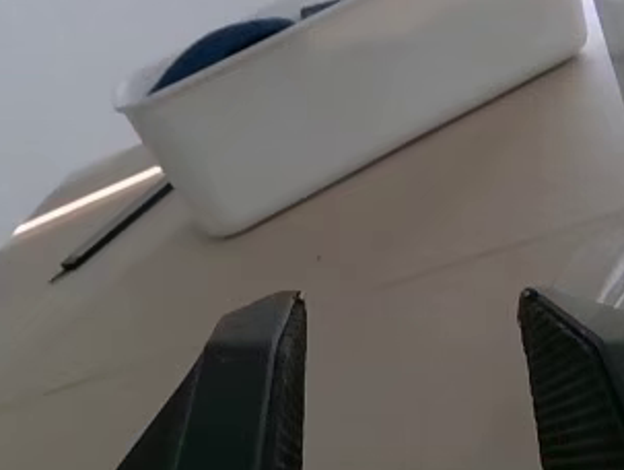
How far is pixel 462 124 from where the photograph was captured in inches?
17.13

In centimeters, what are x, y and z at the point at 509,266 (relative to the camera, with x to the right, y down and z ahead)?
(6.6, 1.1, 26.9)

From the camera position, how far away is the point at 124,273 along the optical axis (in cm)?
44.7

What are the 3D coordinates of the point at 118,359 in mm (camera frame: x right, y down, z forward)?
(-84, 54, 352)

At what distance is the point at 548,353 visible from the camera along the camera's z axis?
8.8cm

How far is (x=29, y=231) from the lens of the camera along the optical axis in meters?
0.63

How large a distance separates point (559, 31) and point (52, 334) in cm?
31.1

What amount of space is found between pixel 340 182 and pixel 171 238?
106 mm

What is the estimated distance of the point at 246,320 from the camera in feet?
0.28

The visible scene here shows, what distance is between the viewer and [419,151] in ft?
1.40

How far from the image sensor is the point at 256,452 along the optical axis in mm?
65

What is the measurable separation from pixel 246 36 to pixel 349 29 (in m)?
0.05

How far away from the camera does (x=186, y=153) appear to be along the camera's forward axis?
1.333 feet

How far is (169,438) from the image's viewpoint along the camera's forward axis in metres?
0.07

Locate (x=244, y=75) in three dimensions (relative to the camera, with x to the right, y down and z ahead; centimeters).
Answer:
(-3.2, -7.7, 39.5)

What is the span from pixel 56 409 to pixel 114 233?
0.20 meters

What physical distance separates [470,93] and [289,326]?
372mm
